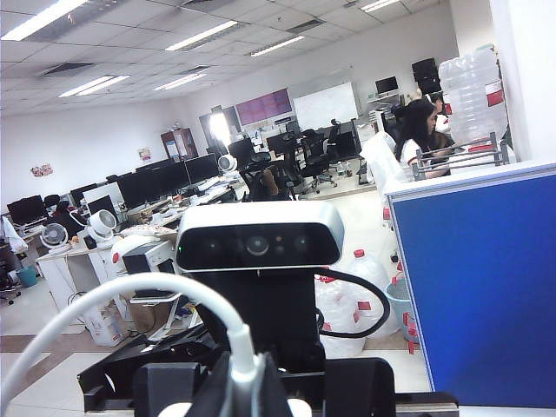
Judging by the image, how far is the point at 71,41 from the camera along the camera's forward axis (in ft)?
11.344

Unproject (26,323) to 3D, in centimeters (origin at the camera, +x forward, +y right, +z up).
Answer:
(334.2, -216.5, -98.3)

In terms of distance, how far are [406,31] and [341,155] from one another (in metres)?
1.838

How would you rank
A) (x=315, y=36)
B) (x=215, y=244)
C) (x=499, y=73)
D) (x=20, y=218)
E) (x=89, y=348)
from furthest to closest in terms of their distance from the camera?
(x=315, y=36) > (x=20, y=218) > (x=89, y=348) > (x=499, y=73) > (x=215, y=244)

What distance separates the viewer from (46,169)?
4996mm

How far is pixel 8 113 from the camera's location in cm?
477.2

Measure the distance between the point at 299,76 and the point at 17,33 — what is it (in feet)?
11.806

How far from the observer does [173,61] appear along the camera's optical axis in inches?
192.04

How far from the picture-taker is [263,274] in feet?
0.627

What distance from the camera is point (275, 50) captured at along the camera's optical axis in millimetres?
5465

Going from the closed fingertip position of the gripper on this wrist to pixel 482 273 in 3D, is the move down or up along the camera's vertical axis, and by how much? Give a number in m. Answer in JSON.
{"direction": "down", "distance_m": 0.067}

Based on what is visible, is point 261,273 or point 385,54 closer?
point 261,273

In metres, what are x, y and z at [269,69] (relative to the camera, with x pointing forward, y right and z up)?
(5.698, -0.192, 1.988)

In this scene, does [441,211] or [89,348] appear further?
[89,348]

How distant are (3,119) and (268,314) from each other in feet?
18.755

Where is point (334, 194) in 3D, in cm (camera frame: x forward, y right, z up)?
(473.8, 61.2, 15.6)

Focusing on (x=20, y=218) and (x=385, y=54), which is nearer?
(x=20, y=218)

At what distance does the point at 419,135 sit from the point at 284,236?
2.534 m

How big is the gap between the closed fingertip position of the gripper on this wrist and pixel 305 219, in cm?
7.9

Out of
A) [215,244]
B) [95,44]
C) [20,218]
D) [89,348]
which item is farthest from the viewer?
[20,218]

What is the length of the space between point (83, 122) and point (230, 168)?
286.4 centimetres

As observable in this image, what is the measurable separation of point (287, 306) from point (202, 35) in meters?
4.468

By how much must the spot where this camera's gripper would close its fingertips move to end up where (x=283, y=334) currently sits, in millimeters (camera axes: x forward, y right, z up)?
(103, 9, -27)

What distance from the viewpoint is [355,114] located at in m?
5.599

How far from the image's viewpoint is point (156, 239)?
2.707 meters

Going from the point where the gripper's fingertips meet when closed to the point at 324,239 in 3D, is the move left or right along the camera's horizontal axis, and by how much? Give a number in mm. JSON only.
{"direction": "right", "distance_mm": 26}

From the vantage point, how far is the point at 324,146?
5.465 meters
